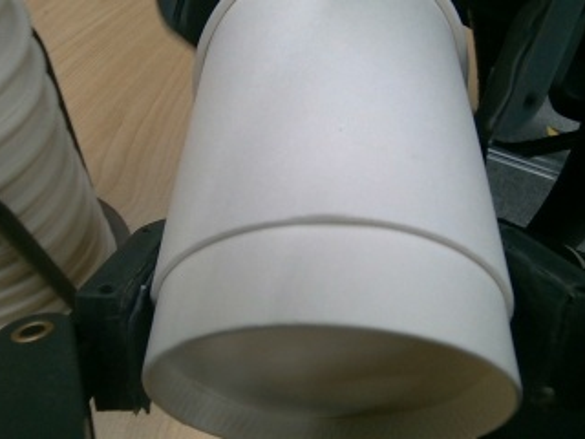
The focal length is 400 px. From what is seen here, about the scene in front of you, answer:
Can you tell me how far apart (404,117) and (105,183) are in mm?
232

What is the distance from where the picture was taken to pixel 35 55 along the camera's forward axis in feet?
0.375

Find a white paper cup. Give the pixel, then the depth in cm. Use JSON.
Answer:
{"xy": [331, 227], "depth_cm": 5.2}

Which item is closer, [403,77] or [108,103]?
[403,77]

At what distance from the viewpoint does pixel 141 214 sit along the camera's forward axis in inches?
9.51

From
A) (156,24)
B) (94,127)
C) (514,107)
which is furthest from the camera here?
(156,24)

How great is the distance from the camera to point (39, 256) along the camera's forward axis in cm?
13.0

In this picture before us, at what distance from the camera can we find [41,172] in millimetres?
125

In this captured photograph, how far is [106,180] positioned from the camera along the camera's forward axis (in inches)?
9.88

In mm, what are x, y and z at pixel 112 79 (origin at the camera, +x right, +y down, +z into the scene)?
(-140, -109, 302)

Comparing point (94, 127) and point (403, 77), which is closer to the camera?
point (403, 77)

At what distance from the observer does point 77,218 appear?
0.512 ft

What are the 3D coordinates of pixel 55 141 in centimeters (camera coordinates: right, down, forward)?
(-8.0, -2.6, 13.1)

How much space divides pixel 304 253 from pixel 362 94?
28 mm

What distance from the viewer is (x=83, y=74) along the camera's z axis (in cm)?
30.0

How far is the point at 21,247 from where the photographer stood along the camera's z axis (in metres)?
0.121

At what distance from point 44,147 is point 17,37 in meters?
0.033
